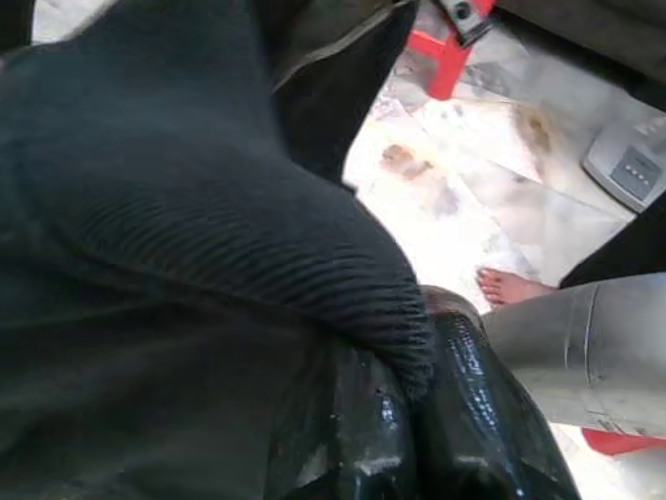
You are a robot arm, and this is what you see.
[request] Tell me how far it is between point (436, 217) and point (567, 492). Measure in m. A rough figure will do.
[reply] Roughly 1.01 m.
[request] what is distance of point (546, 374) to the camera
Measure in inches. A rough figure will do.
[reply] Looks like 14 in.
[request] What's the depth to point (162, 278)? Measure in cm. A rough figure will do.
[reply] I'd estimate 7 cm.
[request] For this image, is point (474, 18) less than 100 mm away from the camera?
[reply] no
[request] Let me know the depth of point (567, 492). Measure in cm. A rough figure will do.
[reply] Looks like 6 cm.
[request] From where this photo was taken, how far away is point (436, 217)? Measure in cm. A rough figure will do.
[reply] Depth: 105 cm.
